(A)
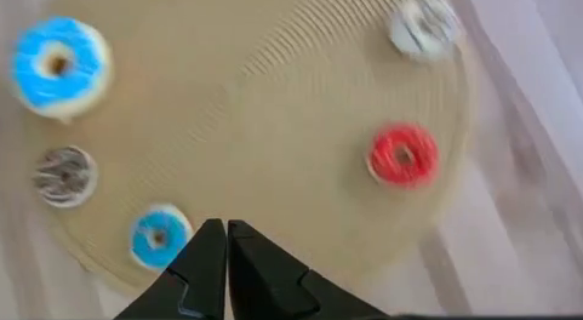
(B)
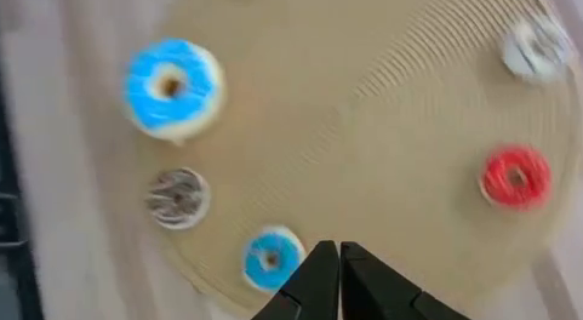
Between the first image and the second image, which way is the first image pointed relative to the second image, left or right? right
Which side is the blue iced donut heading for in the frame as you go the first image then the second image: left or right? right
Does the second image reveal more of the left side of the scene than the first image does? yes
